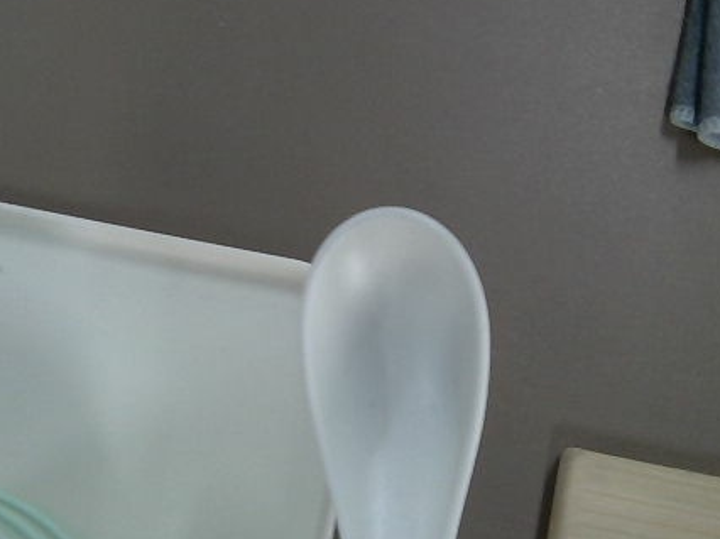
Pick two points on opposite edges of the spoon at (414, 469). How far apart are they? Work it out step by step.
True span ~ 3.1 cm
Edge pixels: (323, 469), (472, 469)
Span in pixels = 472 - 323 = 149 px
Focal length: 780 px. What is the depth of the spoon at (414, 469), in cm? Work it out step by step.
Depth = focal length * true span / span in pixels = 780 * 3.1 / 149 = 16.2 cm
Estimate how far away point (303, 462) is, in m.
0.322
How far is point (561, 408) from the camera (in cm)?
31.6
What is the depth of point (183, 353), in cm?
33.2
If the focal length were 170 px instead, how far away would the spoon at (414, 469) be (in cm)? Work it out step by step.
Depth = focal length * true span / span in pixels = 170 * 3.1 / 149 = 3.5 cm
